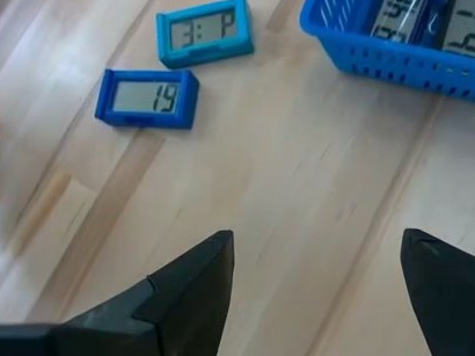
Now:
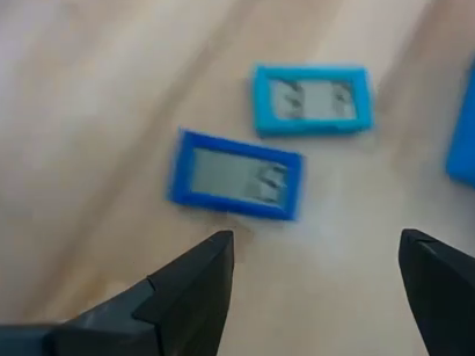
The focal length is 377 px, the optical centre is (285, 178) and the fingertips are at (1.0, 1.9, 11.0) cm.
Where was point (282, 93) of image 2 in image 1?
[181, 31]
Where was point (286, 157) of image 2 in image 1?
[180, 75]
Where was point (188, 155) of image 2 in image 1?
[110, 86]
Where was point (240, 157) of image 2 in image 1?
[147, 82]
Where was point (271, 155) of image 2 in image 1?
[171, 77]
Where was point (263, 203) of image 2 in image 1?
[161, 112]
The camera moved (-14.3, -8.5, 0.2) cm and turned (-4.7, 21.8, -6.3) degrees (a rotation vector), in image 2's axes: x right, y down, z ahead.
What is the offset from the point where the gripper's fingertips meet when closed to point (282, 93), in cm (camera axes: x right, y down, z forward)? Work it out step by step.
Match in image 1: (181, 31)
Lens distortion: small
Without the rotation = (181, 31) rotated by (4.7, -21.8, 6.3) degrees = (15, -64)
Parallax in x = 15 - 282 = -267 px
Pixels from centre = 15 - 285 = -270 px
Depth = (focal length * move right - pixels from centre * move ahead) / parallax = (377 * (-14.3) - (-270) * 0.2) / (-267) = (-5391.1 - (-54)) / (-267) = -5337.1 / (-267) = 20.0 cm
Right of the camera = (x - centre x) * depth / focal length = (282 - 285) * 20.0 / 377 = -0.2 cm
Down from the camera = (y - centre y) * depth / focal length = (93 - 178) * 20.0 / 377 = -4.5 cm
Offset = (right, down, depth) - fingertips = (-0.2, -4.5, 20.0) - (1.0, 1.9, 11.0) = (-1.2, -6.4, 9.0) cm
Is that point where the fingertips would close? no
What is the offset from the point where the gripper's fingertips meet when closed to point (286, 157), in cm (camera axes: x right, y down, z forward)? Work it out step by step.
Match in image 1: (180, 75)
Lens distortion: small
Without the rotation = (180, 75) rotated by (4.7, -21.8, 6.3) degrees = (9, -8)
Parallax in x = 9 - 286 = -277 px
Pixels from centre = 9 - 285 = -276 px
Depth = (focal length * move right - pixels from centre * move ahead) / parallax = (377 * (-14.3) - (-276) * 0.2) / (-277) = (-5391.1 - (-55.2)) / (-277) = -5335.9 / (-277) = 19.3 cm
Right of the camera = (x - centre x) * depth / focal length = (286 - 285) * 19.3 / 377 = 0.1 cm
Down from the camera = (y - centre y) * depth / focal length = (157 - 178) * 19.3 / 377 = -1.1 cm
Offset = (right, down, depth) - fingertips = (0.1, -1.1, 19.3) - (1.0, 1.9, 11.0) = (-0.9, -3.0, 8.3) cm
Is that point where the fingertips would close? no
